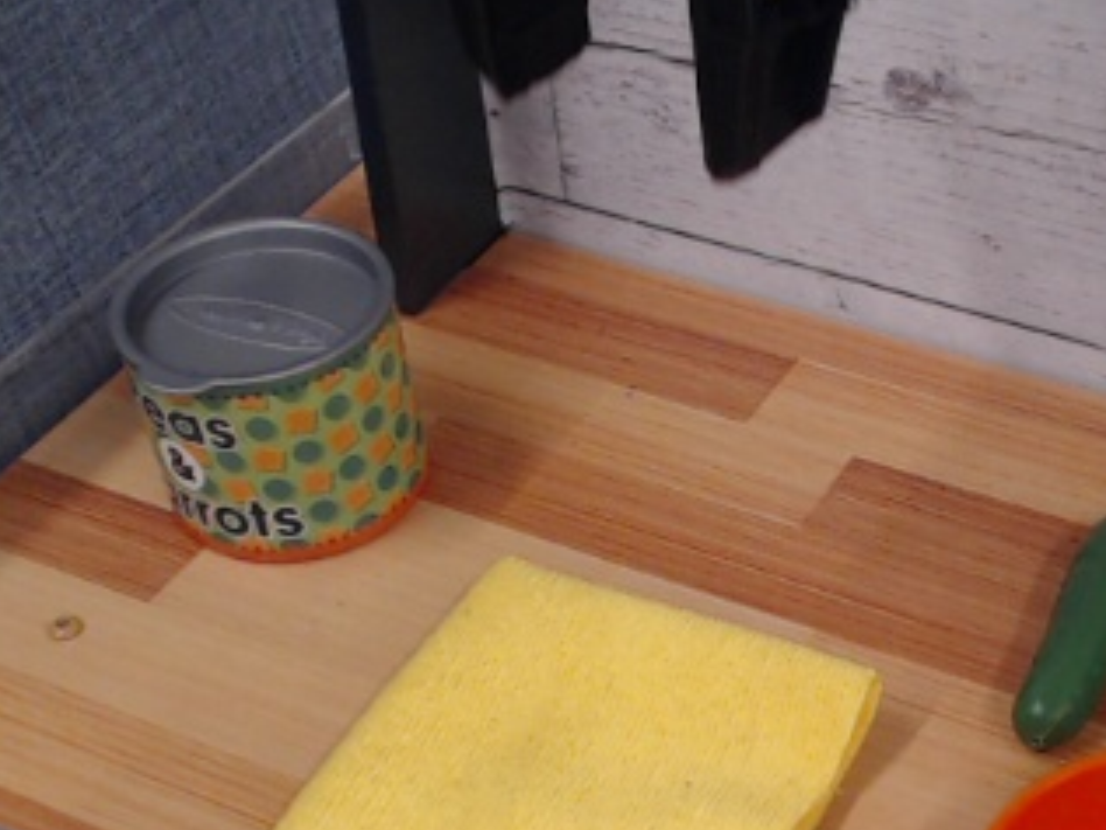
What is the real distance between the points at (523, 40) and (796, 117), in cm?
5.7
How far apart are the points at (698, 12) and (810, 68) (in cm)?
3.2
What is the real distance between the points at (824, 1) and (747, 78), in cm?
1.9
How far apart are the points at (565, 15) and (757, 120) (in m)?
0.064
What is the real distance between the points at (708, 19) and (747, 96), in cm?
1.5
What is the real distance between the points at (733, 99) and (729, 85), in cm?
0.3
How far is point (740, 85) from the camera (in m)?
0.366
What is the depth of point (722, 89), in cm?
36.9
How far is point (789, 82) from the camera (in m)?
0.384
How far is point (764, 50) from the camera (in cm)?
35.8
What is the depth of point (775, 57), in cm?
36.2
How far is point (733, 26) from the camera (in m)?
0.357
